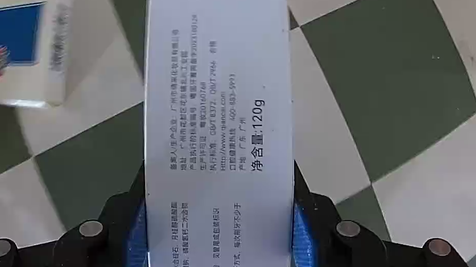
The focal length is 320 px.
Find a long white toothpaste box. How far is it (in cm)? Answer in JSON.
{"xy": [219, 67], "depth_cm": 10.1}
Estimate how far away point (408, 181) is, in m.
0.126
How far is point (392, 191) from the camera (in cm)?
12.6
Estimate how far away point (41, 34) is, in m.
0.136
